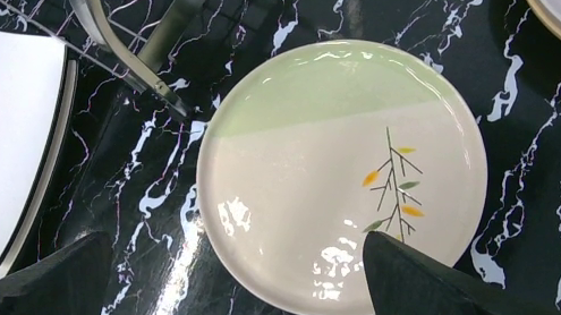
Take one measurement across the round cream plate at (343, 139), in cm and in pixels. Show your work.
Physical size: about 21.1 cm
Edge pixels: (216, 253), (462, 98)
Size in the image = sqrt((462 - 216)^2 + (253 - 98)^2) = 291 px
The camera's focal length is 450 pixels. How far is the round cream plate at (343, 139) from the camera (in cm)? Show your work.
Distance = focal length * physical size / size in the image = 450 * 21.1 / 291 = 32.6 cm
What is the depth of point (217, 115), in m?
0.36
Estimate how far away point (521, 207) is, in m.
0.30
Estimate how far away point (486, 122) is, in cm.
31.6
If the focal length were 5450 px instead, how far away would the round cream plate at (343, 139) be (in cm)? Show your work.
Distance = focal length * physical size / size in the image = 5450 * 21.1 / 291 = 395.2 cm
